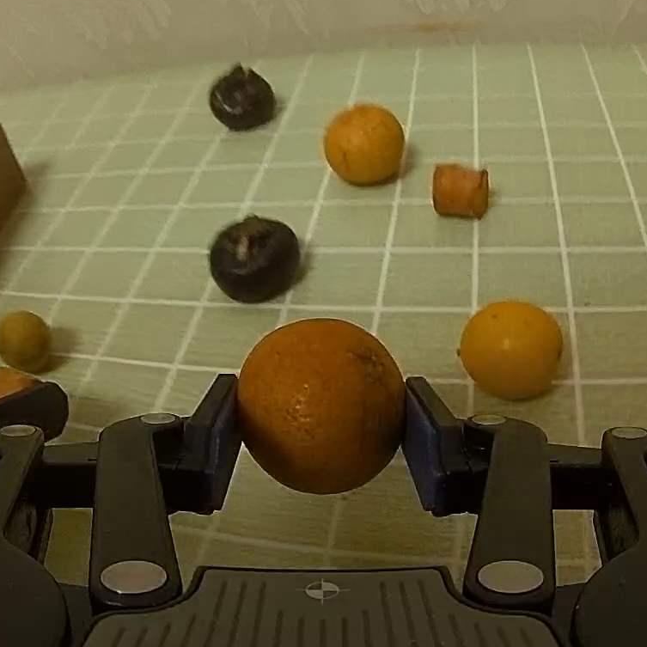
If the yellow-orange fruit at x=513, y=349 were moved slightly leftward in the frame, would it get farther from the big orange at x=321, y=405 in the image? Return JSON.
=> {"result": "no"}
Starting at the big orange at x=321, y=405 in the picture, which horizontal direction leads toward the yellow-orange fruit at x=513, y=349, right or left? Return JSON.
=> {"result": "right"}
